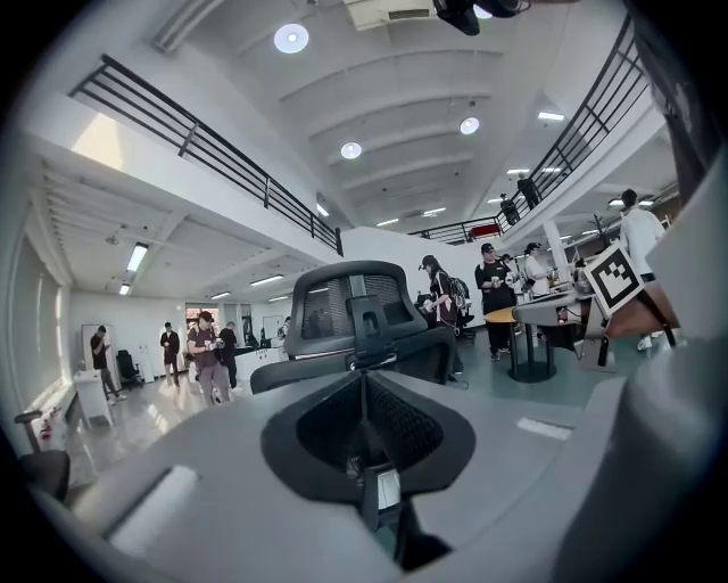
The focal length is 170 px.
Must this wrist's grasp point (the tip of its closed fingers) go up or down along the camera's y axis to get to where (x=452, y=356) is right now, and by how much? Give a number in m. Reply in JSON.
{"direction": "down", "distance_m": 0.133}

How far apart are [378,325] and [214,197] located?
214.8cm

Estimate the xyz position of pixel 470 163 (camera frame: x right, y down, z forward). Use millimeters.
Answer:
(4330, -5048, 5410)

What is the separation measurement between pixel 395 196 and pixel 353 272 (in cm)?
805.0

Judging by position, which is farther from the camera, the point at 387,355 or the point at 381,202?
the point at 381,202

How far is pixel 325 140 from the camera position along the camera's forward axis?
4.027 metres

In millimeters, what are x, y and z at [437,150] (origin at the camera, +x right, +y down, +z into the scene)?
(2603, -4847, 4861)

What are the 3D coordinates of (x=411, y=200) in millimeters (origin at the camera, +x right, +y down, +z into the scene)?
(2265, -4146, 7577)

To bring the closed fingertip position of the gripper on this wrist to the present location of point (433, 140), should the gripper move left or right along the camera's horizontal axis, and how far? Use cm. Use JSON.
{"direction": "right", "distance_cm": 232.8}

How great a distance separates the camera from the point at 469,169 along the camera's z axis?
5695mm

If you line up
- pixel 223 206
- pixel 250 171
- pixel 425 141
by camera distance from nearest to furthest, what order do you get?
pixel 223 206 < pixel 250 171 < pixel 425 141

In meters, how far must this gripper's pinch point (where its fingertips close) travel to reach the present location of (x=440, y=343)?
0.343

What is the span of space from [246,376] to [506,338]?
575.3 centimetres

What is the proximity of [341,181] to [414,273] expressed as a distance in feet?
14.678

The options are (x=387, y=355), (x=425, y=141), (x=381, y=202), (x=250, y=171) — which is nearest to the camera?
(x=387, y=355)

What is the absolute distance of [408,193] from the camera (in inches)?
274.96

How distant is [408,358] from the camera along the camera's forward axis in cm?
34.9

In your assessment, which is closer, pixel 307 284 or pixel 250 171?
pixel 307 284

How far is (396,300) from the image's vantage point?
0.407 meters

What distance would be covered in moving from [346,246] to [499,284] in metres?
4.007

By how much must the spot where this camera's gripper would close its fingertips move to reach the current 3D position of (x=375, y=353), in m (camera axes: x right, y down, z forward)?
(0.013, 0.065, 0.182)

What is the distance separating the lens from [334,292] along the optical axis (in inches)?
13.96

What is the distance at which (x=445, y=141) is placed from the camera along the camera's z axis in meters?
4.460

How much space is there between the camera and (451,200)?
7815mm

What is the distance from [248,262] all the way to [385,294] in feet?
11.989

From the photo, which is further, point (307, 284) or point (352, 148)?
point (352, 148)

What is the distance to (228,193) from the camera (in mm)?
1499
